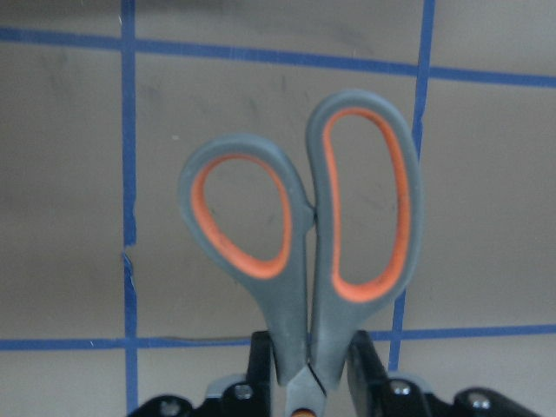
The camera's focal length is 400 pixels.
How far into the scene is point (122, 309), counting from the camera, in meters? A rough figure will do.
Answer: Around 0.34 meters.
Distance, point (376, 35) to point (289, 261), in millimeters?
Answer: Around 263 millimeters.
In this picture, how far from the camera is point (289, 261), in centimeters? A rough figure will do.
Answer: Around 13 centimeters.
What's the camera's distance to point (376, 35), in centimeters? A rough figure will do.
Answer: Around 33 centimeters.
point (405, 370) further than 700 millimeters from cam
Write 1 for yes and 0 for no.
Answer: 0
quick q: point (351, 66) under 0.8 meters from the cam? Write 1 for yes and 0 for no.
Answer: 1
